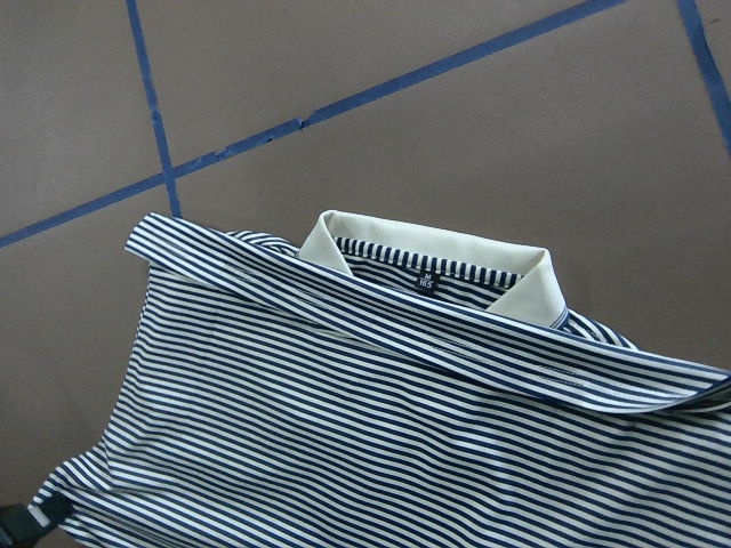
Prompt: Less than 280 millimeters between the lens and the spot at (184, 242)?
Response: No.

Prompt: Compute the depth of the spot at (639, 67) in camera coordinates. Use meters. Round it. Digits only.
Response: 0.34

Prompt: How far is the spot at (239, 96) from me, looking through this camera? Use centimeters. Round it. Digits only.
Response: 42

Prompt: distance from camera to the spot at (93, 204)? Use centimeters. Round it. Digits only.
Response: 46

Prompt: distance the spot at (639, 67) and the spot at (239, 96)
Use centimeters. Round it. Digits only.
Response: 29

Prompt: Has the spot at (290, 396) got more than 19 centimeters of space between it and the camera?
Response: Yes.

